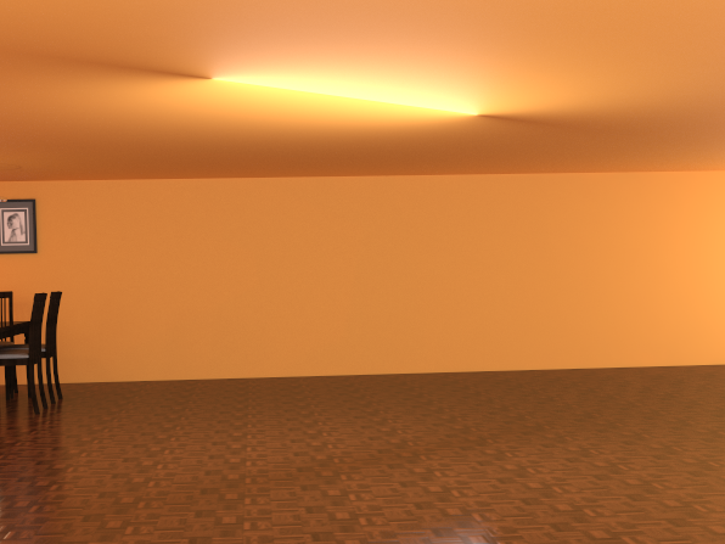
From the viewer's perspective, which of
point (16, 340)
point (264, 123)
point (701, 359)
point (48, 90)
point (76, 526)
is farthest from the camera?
point (701, 359)

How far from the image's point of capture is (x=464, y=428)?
20.0ft

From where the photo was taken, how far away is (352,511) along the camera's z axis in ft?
13.3

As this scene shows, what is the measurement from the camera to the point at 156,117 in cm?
554

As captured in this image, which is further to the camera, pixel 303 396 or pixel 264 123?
pixel 303 396

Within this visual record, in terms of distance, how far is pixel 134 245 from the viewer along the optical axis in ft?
30.0

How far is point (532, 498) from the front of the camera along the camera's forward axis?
424 centimetres

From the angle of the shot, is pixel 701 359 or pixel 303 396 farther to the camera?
pixel 701 359

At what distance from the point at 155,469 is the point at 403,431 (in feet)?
5.21

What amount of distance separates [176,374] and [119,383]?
1.66 ft

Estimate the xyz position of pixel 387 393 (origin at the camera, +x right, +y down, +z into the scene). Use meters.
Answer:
(0.18, 0.89, 7.88)

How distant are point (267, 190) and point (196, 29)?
569 cm

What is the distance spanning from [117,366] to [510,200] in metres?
3.68

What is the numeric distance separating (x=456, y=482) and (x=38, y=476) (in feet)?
6.25

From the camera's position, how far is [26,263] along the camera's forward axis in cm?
904

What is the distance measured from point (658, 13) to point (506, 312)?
6051 mm

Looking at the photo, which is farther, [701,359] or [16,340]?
[701,359]

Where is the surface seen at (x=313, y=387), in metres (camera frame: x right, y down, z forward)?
(-0.39, 0.90, 8.38)

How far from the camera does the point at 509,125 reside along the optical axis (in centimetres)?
623

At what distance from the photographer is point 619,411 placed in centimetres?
669

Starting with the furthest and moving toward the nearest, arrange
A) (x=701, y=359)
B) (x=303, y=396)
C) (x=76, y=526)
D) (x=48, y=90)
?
(x=701, y=359) > (x=303, y=396) > (x=48, y=90) > (x=76, y=526)

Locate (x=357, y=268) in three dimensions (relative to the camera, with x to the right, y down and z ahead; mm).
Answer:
(-49, -30, 9328)

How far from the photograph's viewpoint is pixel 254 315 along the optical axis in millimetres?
9235
